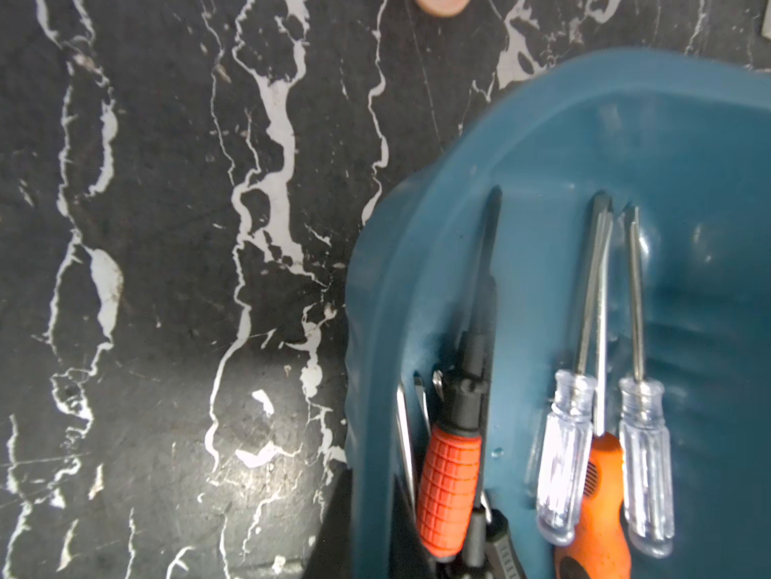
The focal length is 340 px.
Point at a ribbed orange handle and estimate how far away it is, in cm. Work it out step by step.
Position in the image: (450, 473)
Opposite edges: (419, 488), (474, 499)
Apparent span = √((474 − 419)² + (499 − 488)²) = 56 px
True span ≈ 1.9 cm
Distance from the camera = focal length × true span / apparent span = 340 × 1.9 / 56 = 11.5 cm
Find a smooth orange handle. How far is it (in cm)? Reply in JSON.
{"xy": [591, 563], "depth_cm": 14.3}
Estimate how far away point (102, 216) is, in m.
0.108
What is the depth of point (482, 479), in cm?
13.3
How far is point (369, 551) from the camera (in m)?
0.065
